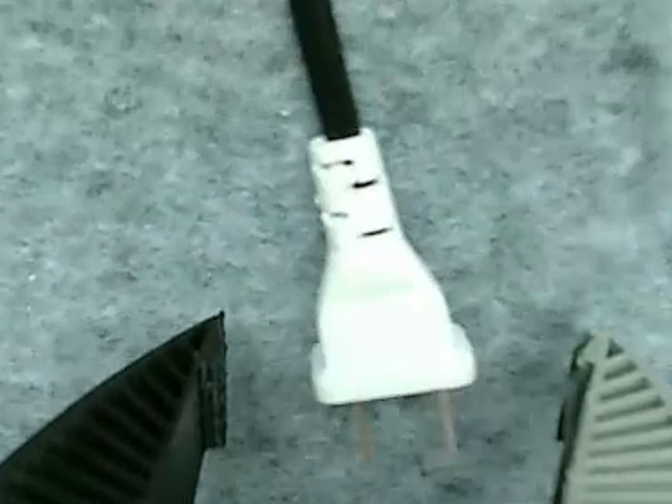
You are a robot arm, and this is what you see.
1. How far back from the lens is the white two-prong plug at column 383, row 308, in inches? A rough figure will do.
5 in
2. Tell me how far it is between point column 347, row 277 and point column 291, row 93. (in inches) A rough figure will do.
1 in
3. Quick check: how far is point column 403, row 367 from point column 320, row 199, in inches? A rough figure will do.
1 in
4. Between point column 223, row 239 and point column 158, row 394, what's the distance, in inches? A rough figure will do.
1 in
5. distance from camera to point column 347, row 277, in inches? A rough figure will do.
5 in
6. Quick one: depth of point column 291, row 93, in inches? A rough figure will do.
4 in
